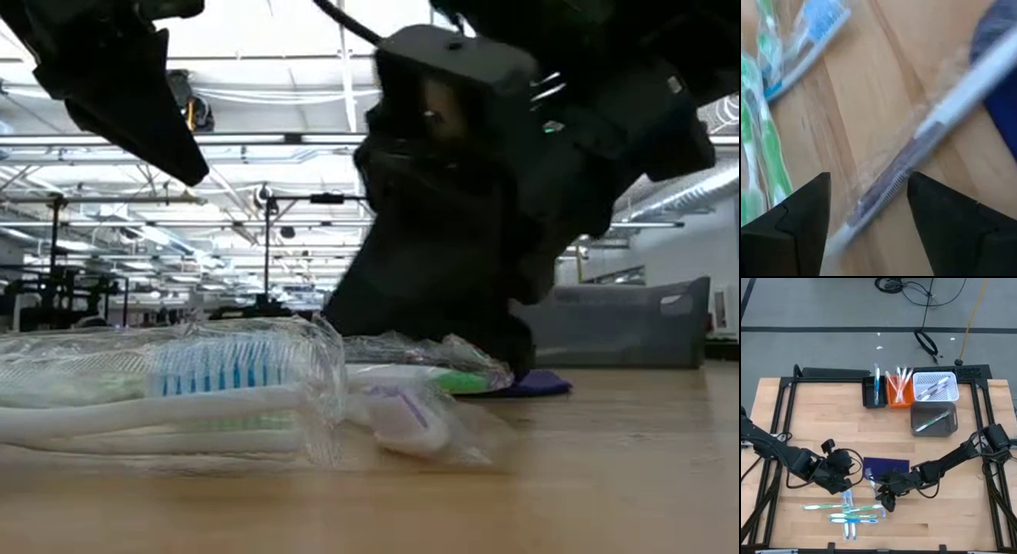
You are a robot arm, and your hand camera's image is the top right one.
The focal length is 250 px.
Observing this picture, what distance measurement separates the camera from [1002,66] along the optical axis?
100mm

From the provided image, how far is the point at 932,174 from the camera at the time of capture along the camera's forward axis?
0.369 feet

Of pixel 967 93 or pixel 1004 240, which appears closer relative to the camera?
pixel 1004 240

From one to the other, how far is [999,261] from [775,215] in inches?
2.13

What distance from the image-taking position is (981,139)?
0.109m

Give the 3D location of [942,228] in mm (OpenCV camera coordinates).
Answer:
(19, 29, 81)

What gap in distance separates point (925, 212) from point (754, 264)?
6.7 cm

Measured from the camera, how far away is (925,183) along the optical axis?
0.313ft

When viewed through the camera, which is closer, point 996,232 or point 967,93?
point 996,232

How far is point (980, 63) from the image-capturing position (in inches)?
4.06

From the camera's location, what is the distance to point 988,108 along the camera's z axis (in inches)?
4.33

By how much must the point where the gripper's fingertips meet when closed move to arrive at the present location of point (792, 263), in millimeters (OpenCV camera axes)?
(-15, 9, -56)

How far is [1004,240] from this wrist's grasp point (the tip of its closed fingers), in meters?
0.061

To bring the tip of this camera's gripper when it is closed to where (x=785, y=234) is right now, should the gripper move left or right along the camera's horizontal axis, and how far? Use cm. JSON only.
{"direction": "left", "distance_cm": 1.7}

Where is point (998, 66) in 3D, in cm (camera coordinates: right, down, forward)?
(4.4, -2.7, 10.0)

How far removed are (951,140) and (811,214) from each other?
7.1cm

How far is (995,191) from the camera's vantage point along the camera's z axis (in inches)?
4.00

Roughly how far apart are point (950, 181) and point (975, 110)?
0.032 meters

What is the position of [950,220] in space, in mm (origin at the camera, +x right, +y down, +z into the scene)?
(20, 24, 76)

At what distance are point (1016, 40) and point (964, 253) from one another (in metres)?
0.078

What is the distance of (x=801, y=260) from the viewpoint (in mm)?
60

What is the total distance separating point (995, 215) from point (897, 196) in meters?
0.051

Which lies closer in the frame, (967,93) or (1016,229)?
(1016,229)

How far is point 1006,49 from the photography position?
99mm
